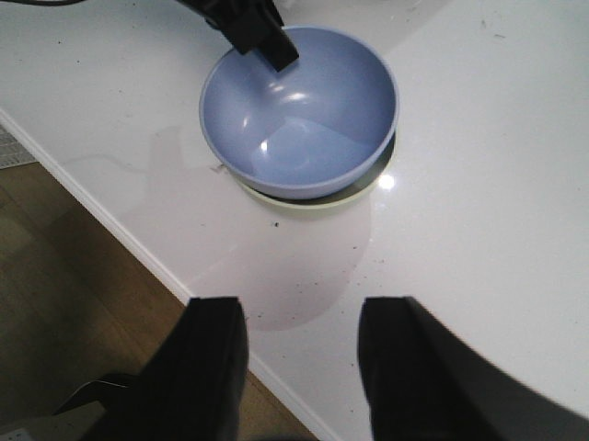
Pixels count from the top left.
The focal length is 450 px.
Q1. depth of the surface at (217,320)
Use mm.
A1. 101 mm from the camera.

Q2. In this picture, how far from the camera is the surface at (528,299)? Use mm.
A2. Maybe 337 mm.

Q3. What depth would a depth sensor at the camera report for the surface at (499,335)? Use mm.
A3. Approximately 325 mm.

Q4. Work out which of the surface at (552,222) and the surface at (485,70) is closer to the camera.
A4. That would be the surface at (552,222).

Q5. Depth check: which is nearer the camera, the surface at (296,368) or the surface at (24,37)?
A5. The surface at (296,368), I think.

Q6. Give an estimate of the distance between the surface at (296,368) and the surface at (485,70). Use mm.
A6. I'd say 335 mm.

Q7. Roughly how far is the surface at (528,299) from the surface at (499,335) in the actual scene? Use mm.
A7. roughly 38 mm

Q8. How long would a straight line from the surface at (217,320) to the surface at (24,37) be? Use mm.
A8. Approximately 493 mm.

